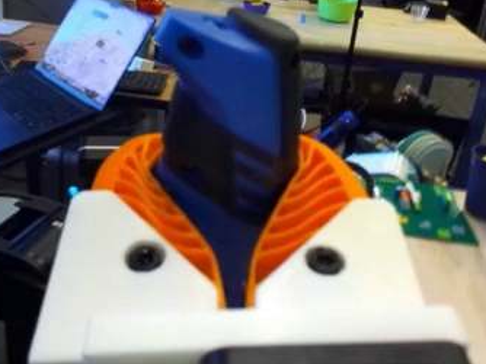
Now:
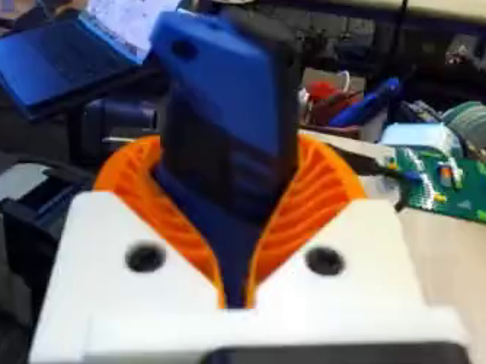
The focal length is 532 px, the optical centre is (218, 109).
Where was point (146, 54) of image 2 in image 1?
[106, 100]
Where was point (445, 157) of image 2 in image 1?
[403, 183]
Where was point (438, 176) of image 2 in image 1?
[398, 201]
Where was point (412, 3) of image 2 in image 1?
[359, 44]
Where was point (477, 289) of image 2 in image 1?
[445, 303]
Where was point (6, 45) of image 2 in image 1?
out of view
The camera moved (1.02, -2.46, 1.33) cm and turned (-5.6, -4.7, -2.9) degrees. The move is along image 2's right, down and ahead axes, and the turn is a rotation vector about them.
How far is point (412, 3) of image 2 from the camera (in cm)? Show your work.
In image 1: (359, 44)
Lens distortion: small
Corrected for the turn = (359, 44) rotated by (5.6, 4.7, 2.9) degrees = (414, -3)
Shift in y = -3 - 3 = -6 px, too small to triangulate
Depth ≈ 212.7 cm
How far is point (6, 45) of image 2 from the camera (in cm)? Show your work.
In image 1: out of view, so can't triangulate
Depth ≈ 111.3 cm
